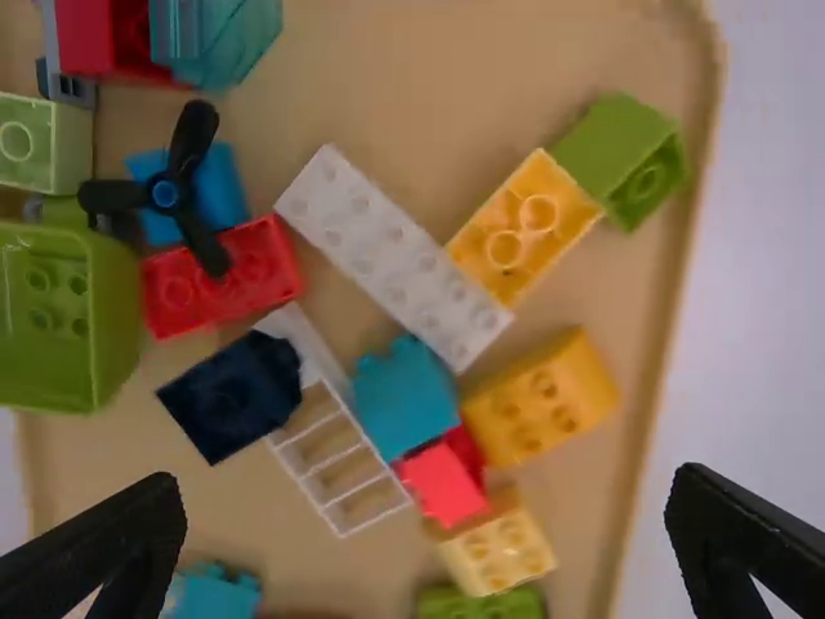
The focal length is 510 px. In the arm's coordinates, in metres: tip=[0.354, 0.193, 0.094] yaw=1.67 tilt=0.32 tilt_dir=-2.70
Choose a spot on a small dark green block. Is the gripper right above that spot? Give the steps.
Small dark green block: pixel (522, 596)
Going straight down, the gripper lands at: (455, 359)
Offset right in the picture ≈ 0.030 m
Offset up in the picture ≈ -0.110 m
Picture right, in the arm's axes = (cos(yaw), sin(yaw)) = (cos(1.67), sin(1.67)) = (-0.099, 0.995)
Picture up, in the arm's axes = (-sin(yaw), cos(yaw)) = (-0.995, -0.099)
Move = offset right * picture right + offset up * picture up = 0.030 * (-0.099, 0.995) + (-0.110) * (-0.995, -0.099) = (0.106, 0.041) m
New position = tip + move = (0.354, 0.193) + (0.106, 0.041) = (0.460, 0.234) m
Length of the move = sqrt(0.106^2 + 0.041^2) = 0.114 m
Lined up (within 0.02 m)? 0.114 >= 0.02, so no
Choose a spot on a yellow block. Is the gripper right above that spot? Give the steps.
Yellow block: pixel (539, 212)
Going straight down, the gripper lands at: (455, 359)
Offset right in the picture ≈ 0.031 m
Offset up in the picture ≈ 0.056 m
Picture right, in the arm's axes = (cos(yaw), sin(yaw)) = (cos(1.67), sin(1.67)) = (-0.099, 0.995)
Picture up, in the arm's axes = (-sin(yaw), cos(yaw)) = (-0.995, -0.099)
Move = offset right * picture right + offset up * picture up = 0.031 * (-0.099, 0.995) + 0.056 * (-0.995, -0.099) = (-0.059, 0.025) m
New position = tip + move = (0.354, 0.193) + (-0.059, 0.025) = (0.295, 0.218) m
Length of the move = sqrt((-0.059)^2 + 0.025^2) = 0.064 m
Lined up (within 0.02 m)? 0.064 >= 0.02, so no
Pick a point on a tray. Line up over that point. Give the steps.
Tray: pixel (436, 93)
Going straight down, the gripper lands at: (455, 359)
Offset right in the picture ≈ -0.008 m
Offset up in the picture ≈ 0.102 m
Picture right, in the arm's axes = (cos(yaw), sin(yaw)) = (cos(1.67), sin(1.67)) = (-0.099, 0.995)
Picture up, in the arm's axes = (-sin(yaw), cos(yaw)) = (-0.995, -0.099)
Move = offset right * picture right + offset up * picture up = -0.008 * (-0.099, 0.995) + 0.102 * (-0.995, -0.099) = (-0.101, -0.018) m
New position = tip + move = (0.354, 0.193) + (-0.101, -0.018) = (0.253, 0.175) m
Length of the move = sqrt((-0.101)^2 + (-0.018)^2) = 0.103 m
Lined up before the move (within 0.02 m)? 0.103 >= 0.02, so no
